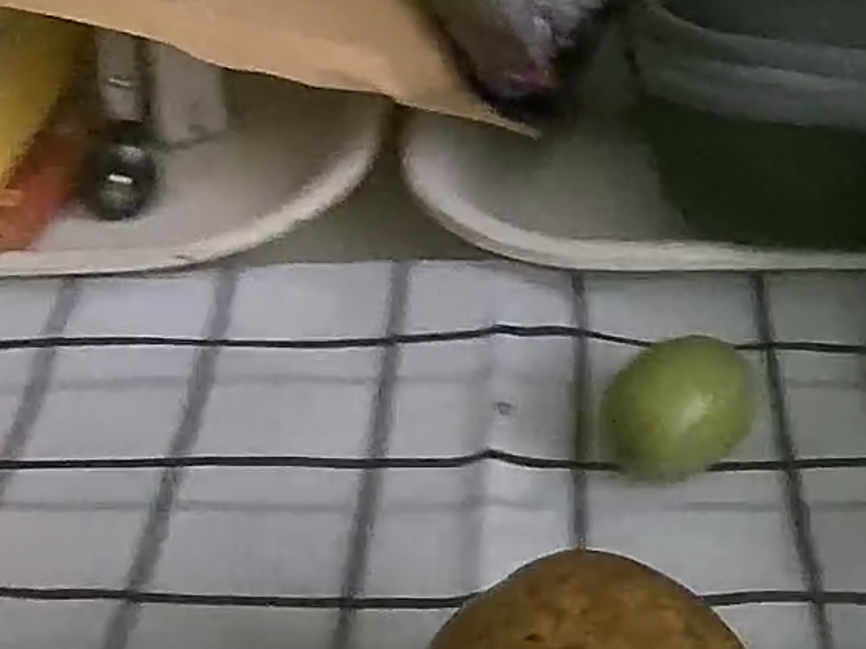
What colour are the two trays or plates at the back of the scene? White or off-white
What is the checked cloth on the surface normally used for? A cloth of this kind is normally used to cover and protect a table.
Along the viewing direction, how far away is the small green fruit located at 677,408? 23.4cm
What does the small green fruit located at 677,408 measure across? 3.5cm
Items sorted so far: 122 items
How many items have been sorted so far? So far, 122 items have been sorted.
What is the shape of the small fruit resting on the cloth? The small fruit has a rounded, slightly oval shape.
